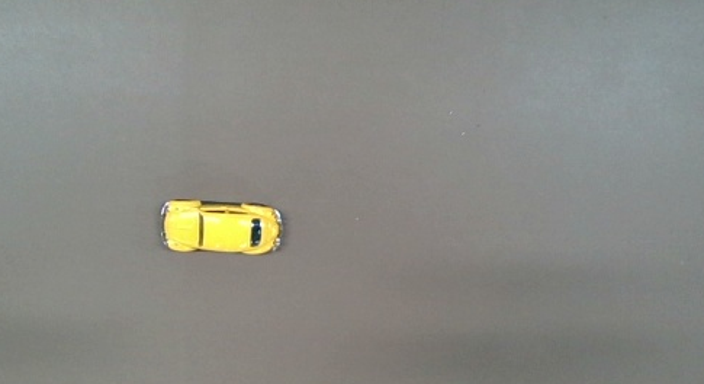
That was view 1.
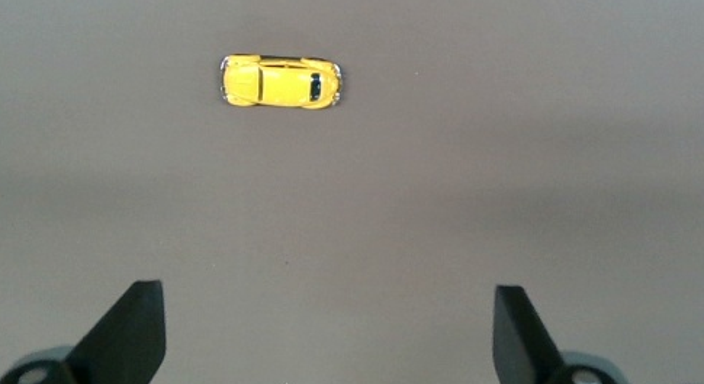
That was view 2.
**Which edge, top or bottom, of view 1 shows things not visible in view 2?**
Top

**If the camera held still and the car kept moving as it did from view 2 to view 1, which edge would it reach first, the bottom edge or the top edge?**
The bottom edge

